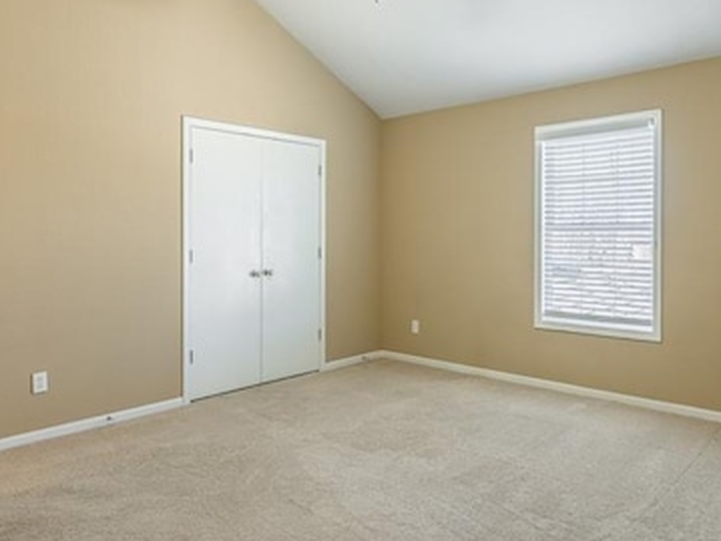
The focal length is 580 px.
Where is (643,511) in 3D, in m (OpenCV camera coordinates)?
(1.32, 1.11, 2.71)

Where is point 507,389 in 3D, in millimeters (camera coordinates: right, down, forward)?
(1232, 965, 4850)

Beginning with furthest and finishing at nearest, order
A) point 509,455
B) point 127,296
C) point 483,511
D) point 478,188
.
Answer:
point 478,188 → point 127,296 → point 509,455 → point 483,511

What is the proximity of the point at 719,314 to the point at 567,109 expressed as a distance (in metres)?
1.93

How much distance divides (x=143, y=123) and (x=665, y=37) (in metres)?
3.70

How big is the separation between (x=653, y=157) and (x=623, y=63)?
737 millimetres

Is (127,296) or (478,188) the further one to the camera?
(478,188)

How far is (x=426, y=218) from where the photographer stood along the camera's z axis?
5676 mm

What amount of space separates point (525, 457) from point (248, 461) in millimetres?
1576

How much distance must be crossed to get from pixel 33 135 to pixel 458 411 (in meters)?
3.36

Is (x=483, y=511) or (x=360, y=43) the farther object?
(x=360, y=43)

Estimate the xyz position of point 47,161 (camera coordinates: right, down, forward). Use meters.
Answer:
(-1.97, -0.71, 3.87)

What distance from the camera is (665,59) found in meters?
3.88

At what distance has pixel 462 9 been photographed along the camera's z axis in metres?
4.02

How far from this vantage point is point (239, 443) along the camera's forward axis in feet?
12.4

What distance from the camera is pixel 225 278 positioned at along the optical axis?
16.0 ft

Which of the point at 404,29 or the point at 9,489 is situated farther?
the point at 404,29

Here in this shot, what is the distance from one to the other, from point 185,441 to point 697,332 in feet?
11.4

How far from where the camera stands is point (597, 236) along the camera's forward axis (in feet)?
14.8

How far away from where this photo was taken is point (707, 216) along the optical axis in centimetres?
383

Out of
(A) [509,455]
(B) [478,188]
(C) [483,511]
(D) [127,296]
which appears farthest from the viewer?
(B) [478,188]

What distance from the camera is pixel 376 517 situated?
2764 millimetres

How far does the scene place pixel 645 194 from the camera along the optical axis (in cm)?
417
